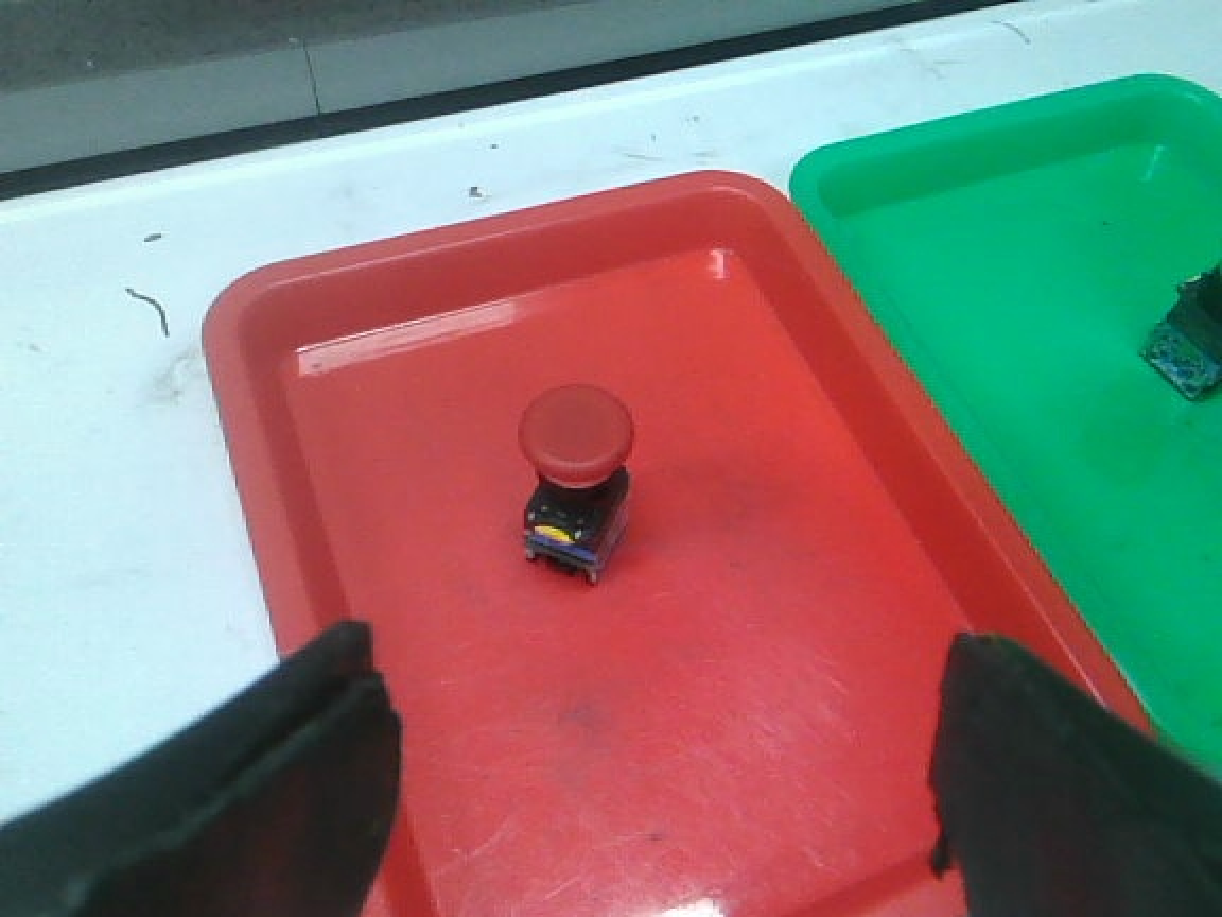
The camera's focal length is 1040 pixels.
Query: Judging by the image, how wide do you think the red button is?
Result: 3.7 cm wide.
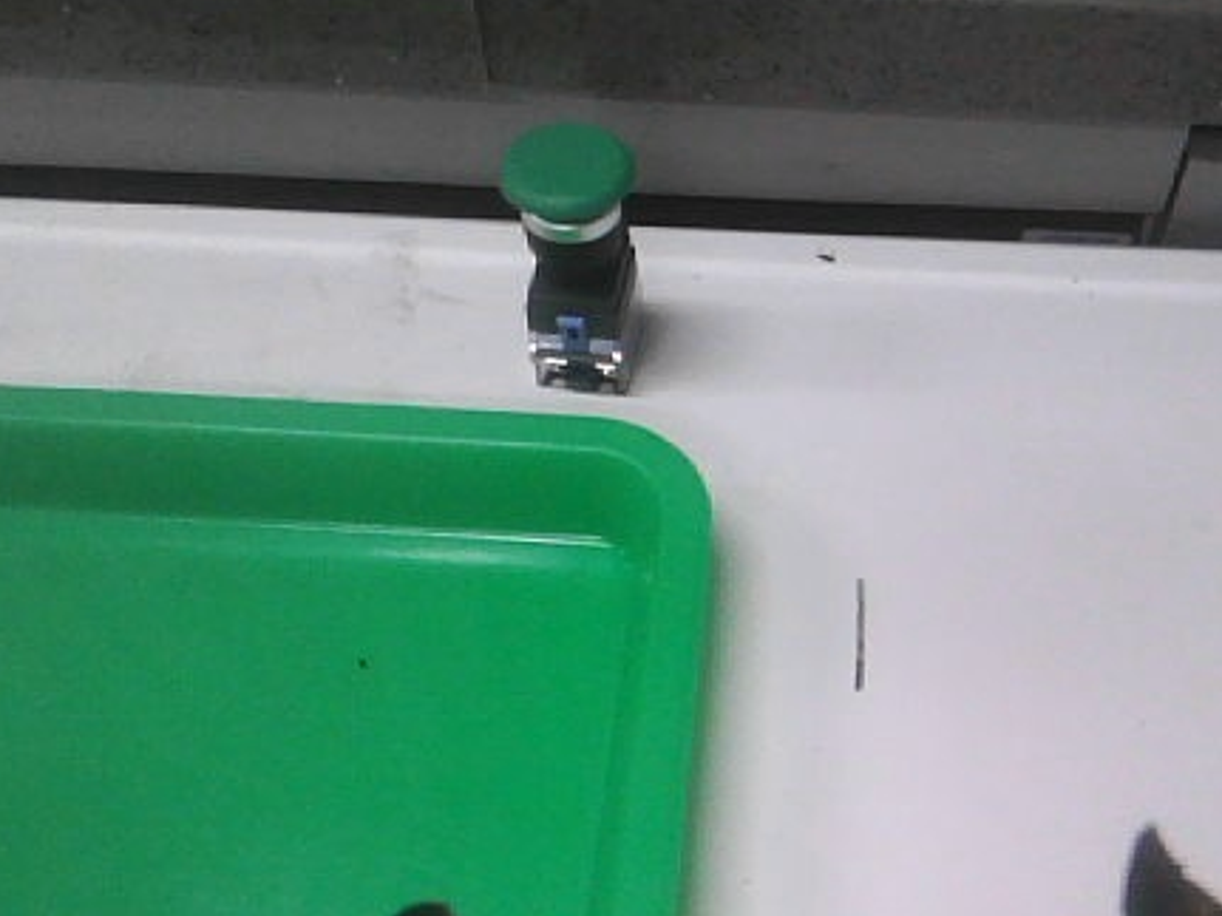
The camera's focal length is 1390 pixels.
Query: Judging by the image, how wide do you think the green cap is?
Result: 3.6 cm wide.
